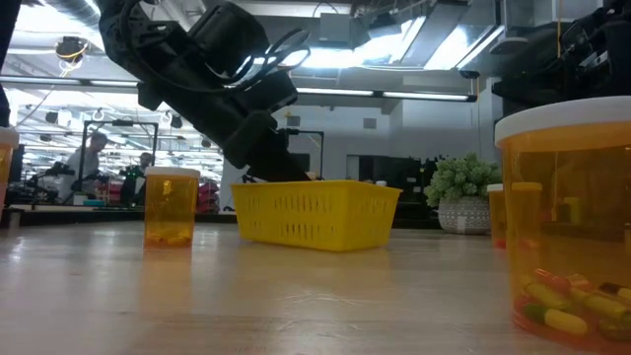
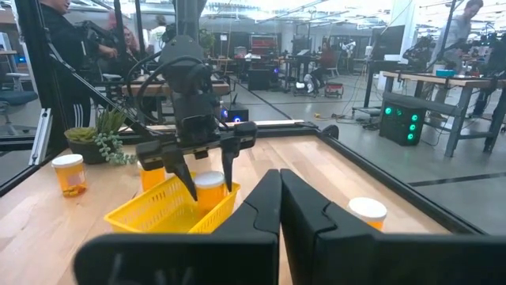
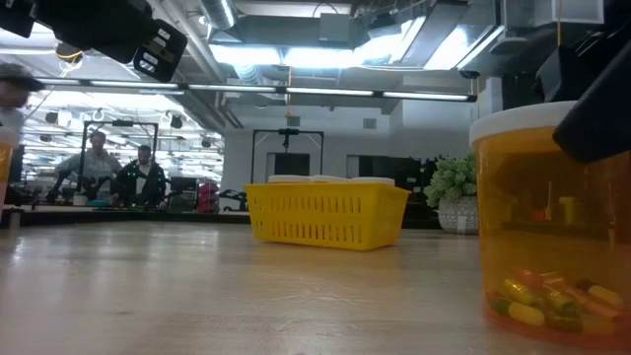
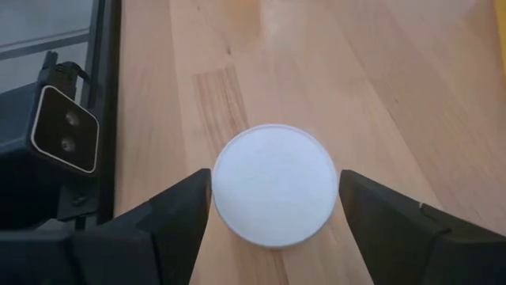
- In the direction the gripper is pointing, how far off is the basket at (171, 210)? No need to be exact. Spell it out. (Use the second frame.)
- twenty-three centimetres
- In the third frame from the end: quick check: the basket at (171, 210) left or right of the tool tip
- left
